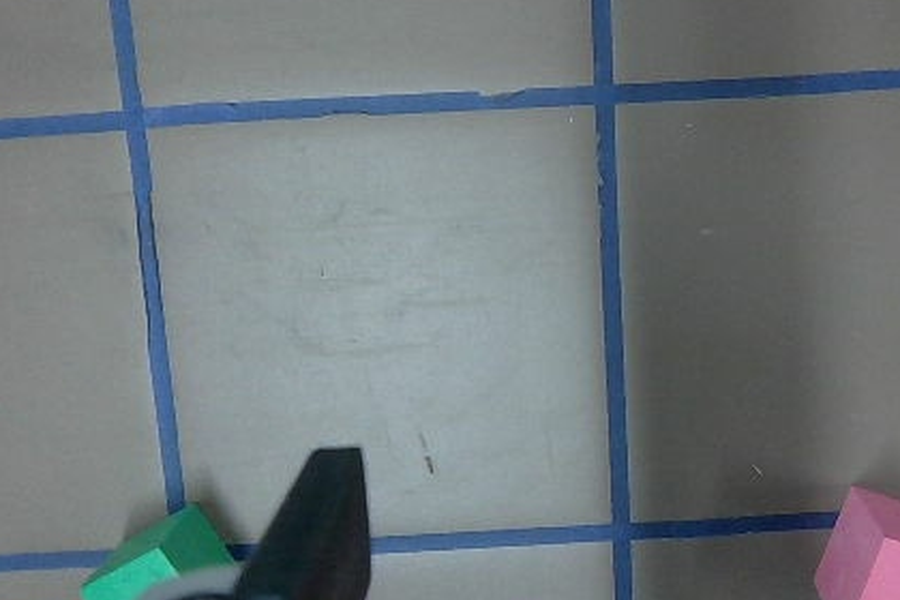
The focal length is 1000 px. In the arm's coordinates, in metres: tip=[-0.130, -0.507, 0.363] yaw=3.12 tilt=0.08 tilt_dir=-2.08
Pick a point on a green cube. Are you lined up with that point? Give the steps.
Green cube: at (183, 545)
Going straight down, the gripper lands at: (604, 204)
Error right in the image: about -0.216 m
Error up in the image: about -0.168 m
Image right, in the arm's axes = (cos(yaw), sin(yaw)) = (cos(3.12), sin(3.12)) = (-1.000, 0.022)
Image up, in the arm's axes = (-sin(yaw), cos(yaw)) = (-0.022, -1.000)
Move = error right * image right + error up * image up = -0.216 * (-1.000, 0.022) + (-0.168) * (-0.022, -1.000) = (0.220, 0.163) m
New position = tip + move = (-0.130, -0.507) + (0.220, 0.163) = (0.090, -0.344) m
Distance to move = sqrt(0.220^2 + 0.163^2) = 0.274 m
Lined up (within 0.02 m)? 0.274 >= 0.02, so no
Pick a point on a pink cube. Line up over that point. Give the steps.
Pink cube: at (892, 588)
Going straight down, the gripper lands at: (604, 204)
Error right in the image: about 0.137 m
Error up in the image: about -0.184 m
Image right, in the arm's axes = (cos(yaw), sin(yaw)) = (cos(3.12), sin(3.12)) = (-1.000, 0.022)
Image up, in the arm's axes = (-sin(yaw), cos(yaw)) = (-0.022, -1.000)
Move = error right * image right + error up * image up = 0.137 * (-1.000, 0.022) + (-0.184) * (-0.022, -1.000) = (-0.133, 0.187) m
New position = tip + move = (-0.130, -0.507) + (-0.133, 0.187) = (-0.263, -0.320) m
Distance to move = sqrt((-0.133)^2 + 0.187^2) = 0.229 m
Already lined up (within 0.02 m)? 0.229 >= 0.02, so no
